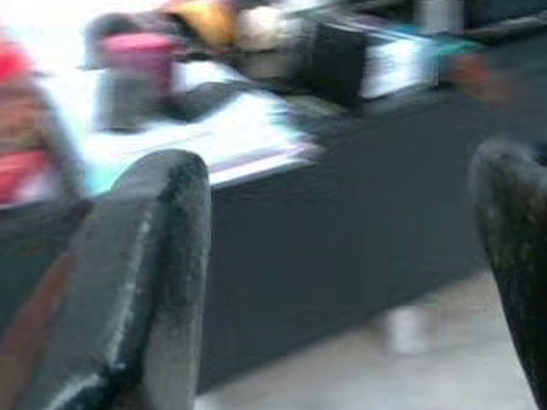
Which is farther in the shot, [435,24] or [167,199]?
[435,24]

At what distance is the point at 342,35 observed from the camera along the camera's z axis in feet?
2.595

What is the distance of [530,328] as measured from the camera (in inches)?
3.06

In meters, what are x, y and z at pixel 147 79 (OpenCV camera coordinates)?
(-0.137, -0.135, 0.694)

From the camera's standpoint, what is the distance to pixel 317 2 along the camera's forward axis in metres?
1.020

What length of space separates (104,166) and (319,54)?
1.090 feet

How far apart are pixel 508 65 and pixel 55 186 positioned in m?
0.602

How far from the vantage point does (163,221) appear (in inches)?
2.68

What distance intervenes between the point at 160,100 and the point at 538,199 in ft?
2.168

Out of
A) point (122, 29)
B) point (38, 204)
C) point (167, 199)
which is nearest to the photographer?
point (167, 199)

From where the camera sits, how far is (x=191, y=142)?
0.663 meters

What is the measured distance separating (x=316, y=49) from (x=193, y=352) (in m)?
0.786

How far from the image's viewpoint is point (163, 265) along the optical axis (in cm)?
6.4

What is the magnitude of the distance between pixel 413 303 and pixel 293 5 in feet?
1.611

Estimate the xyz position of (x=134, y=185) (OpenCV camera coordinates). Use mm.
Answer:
(-16, -2, 76)

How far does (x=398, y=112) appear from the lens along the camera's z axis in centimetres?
79.1

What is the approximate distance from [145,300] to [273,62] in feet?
3.014

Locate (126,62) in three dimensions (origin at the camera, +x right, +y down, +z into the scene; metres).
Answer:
(-0.165, -0.160, 0.720)

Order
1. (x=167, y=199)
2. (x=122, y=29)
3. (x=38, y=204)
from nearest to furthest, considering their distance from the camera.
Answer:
1. (x=167, y=199)
2. (x=38, y=204)
3. (x=122, y=29)

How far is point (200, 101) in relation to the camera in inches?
28.00

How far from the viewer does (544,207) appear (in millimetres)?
72
